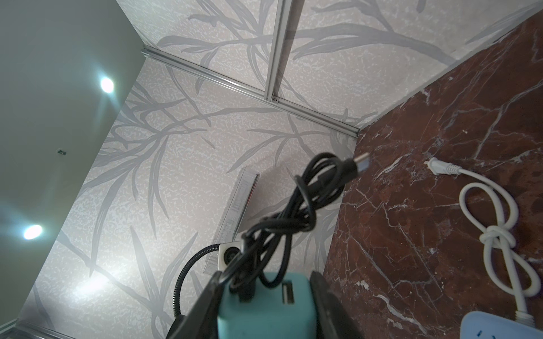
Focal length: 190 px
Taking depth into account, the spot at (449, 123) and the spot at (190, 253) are 82 cm apart.
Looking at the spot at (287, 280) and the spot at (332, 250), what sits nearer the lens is the spot at (287, 280).
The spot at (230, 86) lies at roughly 82 cm from the camera.
